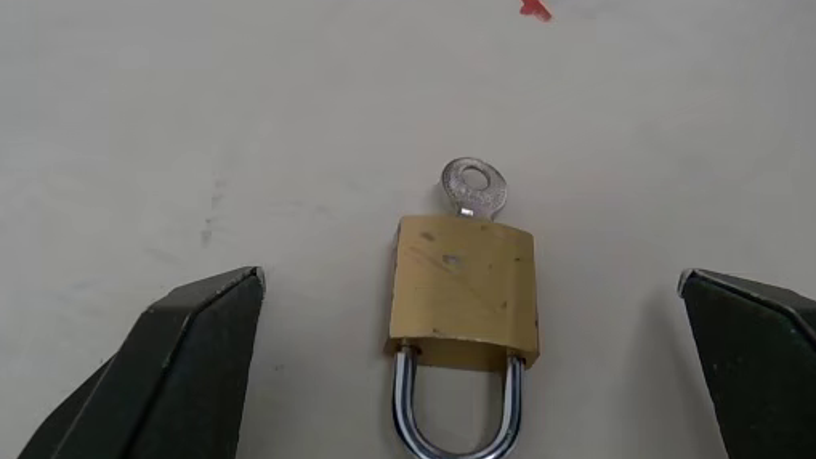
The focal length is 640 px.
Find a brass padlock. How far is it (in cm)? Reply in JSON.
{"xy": [465, 304], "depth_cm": 9.4}
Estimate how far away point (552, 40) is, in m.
0.149
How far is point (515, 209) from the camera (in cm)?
11.9
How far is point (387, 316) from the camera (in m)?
0.104
